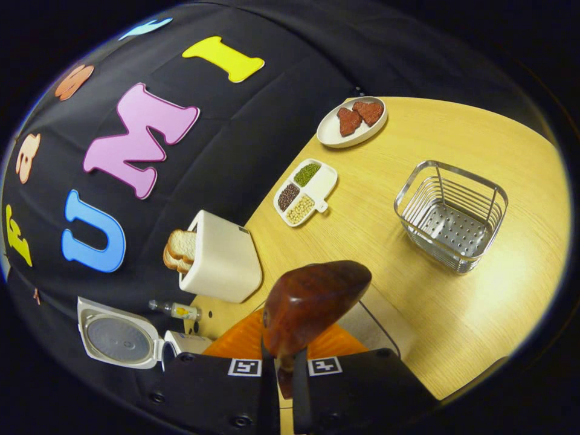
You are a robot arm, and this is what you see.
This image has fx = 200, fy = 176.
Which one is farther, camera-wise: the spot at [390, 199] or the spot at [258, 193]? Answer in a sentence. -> In this photo, of the spot at [390, 199] and the spot at [258, 193], the more distant one is the spot at [258, 193].
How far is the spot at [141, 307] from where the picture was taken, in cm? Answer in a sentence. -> From the viewpoint of this photo, the spot at [141, 307] is 54.5 cm away.
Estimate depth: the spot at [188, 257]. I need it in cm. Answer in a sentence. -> The camera is separated from the spot at [188, 257] by 33.6 cm.
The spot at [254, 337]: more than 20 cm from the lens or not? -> No.
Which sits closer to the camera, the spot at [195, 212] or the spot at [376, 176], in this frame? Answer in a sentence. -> From the camera's viewpoint, the closer of the spot at [195, 212] and the spot at [376, 176] is the spot at [376, 176].
